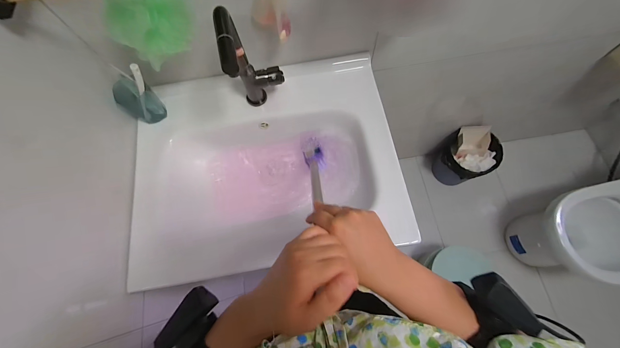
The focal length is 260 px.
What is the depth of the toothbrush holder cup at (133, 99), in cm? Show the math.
Edges: (116, 81), (162, 120)
True size ≈ 13.9 cm
Size in the image = √((162 - 116)² + (120 - 81)²) = 60 px
Depth = focal length · true size / size in the image = 260 · 13.9 / 60 = 60.2 cm
